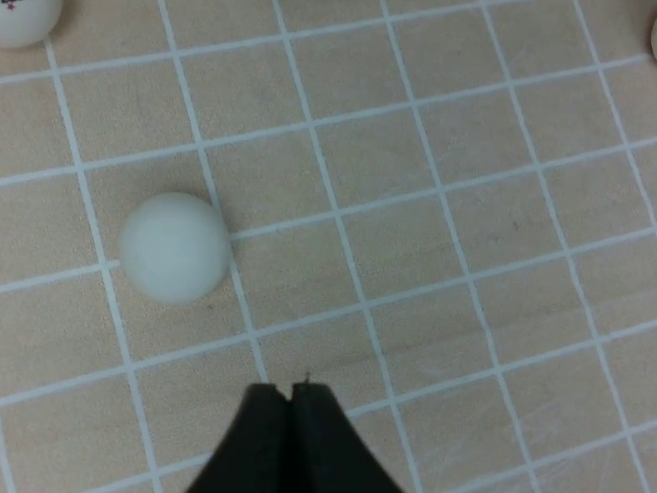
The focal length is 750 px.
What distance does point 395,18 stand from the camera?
1.112ft

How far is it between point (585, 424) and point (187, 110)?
0.208 metres

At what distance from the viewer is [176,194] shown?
0.869ft

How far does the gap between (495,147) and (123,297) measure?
17.3 centimetres

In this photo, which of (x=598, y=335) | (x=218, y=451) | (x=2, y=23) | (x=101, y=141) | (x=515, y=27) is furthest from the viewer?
(x=515, y=27)

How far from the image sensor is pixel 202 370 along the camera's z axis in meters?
0.279

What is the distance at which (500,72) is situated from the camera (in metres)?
0.348

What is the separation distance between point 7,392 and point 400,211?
0.169 meters

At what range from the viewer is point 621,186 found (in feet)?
1.157

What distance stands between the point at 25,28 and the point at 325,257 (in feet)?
0.464

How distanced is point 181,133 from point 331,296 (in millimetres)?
89

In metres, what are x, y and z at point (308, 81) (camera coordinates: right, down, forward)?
(-0.009, -0.070, 0.320)

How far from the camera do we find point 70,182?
28.1 cm

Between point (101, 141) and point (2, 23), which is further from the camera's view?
point (101, 141)

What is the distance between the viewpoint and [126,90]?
29.6cm

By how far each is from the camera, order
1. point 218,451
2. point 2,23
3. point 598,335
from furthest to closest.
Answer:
point 598,335 → point 2,23 → point 218,451

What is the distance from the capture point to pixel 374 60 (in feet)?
1.086

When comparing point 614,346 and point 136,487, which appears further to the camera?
point 614,346

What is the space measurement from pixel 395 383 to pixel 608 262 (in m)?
0.114

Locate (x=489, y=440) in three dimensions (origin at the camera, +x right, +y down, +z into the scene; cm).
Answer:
(6.4, 7.8, 30.6)

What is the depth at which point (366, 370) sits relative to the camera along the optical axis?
0.977ft

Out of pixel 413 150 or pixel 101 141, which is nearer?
pixel 101 141

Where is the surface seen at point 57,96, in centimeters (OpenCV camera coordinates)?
(-10.5, -5.9, 28.7)
